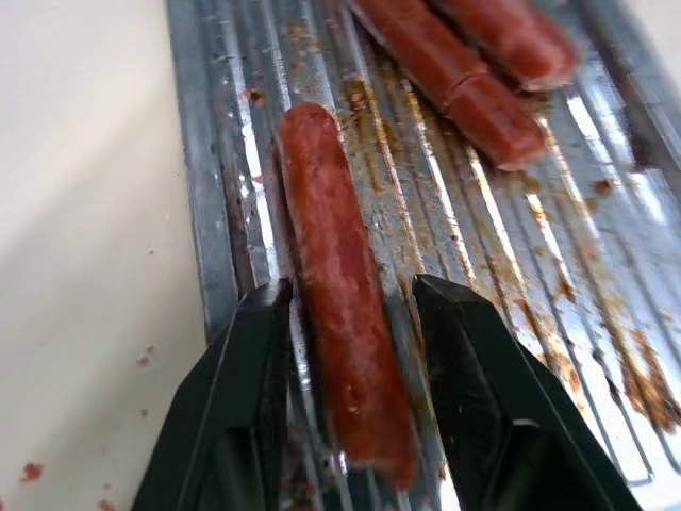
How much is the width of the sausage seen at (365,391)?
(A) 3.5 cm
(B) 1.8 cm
(B) 1.8 cm

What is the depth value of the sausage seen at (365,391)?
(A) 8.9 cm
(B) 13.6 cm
(A) 8.9 cm

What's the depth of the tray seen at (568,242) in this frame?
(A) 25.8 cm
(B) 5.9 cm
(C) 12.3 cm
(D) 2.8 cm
(C) 12.3 cm

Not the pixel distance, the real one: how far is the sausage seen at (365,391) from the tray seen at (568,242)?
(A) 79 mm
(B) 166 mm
(A) 79 mm

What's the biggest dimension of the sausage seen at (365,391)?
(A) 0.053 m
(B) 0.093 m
(B) 0.093 m

